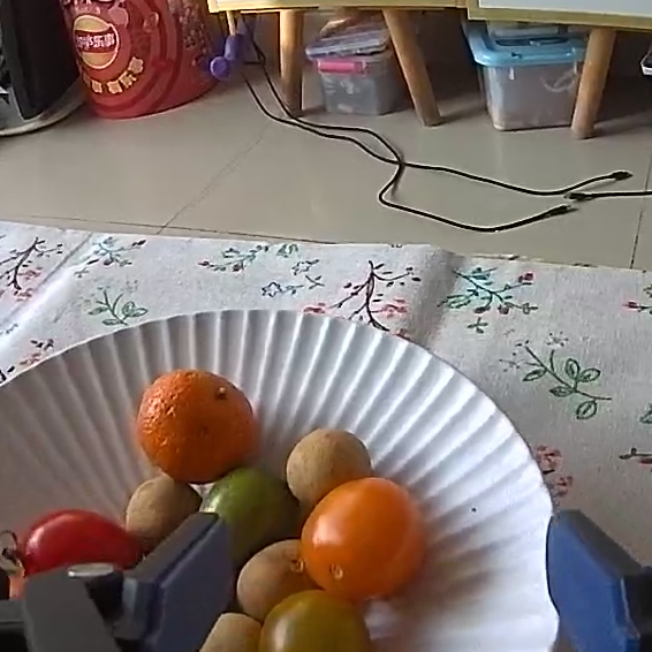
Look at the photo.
If this photo were mirrored horizontally, would the small brown kiwi-like fruit near (326, 455) appear to the left or right of the kiwi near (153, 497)?
1) right
2) left
2) left
Which direction, right or left, would the kiwi need to go to end up on the other side of the small brown kiwi-like fruit near (326, 455) as seen by the camera?
1) right
2) left
1) right
